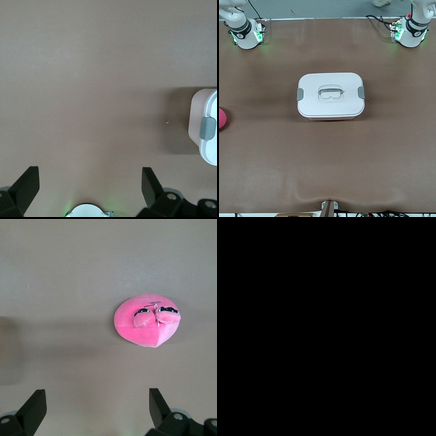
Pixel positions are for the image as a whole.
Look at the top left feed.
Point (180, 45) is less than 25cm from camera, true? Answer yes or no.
no
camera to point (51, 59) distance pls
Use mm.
~595mm
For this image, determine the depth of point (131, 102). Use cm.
~63.5cm
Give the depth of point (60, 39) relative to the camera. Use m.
~0.582m
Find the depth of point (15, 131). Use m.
~0.645m
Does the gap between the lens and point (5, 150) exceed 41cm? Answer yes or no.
yes
